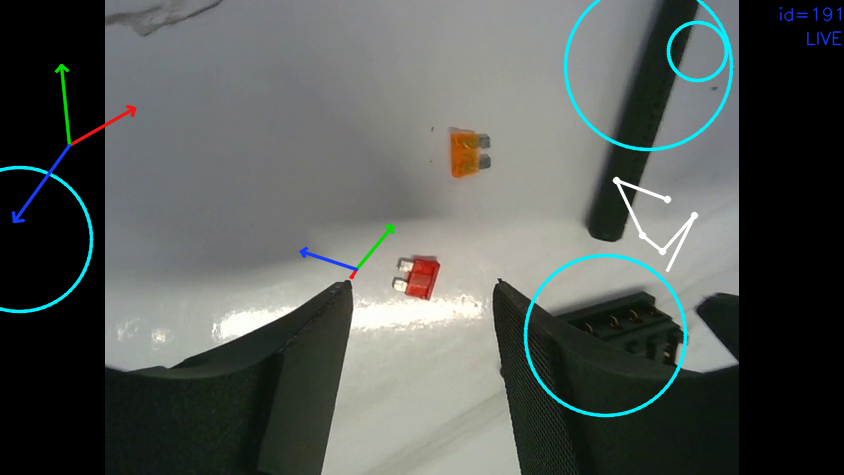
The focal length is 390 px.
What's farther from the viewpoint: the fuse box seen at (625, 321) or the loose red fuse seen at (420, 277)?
fuse box
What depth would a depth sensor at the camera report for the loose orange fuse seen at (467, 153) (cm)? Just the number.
17.3
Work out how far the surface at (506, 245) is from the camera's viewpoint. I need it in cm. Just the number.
19.6
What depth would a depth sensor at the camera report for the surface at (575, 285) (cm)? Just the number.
22.0
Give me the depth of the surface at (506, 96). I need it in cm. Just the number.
17.3
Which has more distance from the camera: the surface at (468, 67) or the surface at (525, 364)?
surface at (468, 67)
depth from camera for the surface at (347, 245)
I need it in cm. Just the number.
16.9
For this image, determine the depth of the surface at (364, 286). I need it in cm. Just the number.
17.7
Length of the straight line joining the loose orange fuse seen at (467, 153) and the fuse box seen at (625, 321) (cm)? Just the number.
13.9
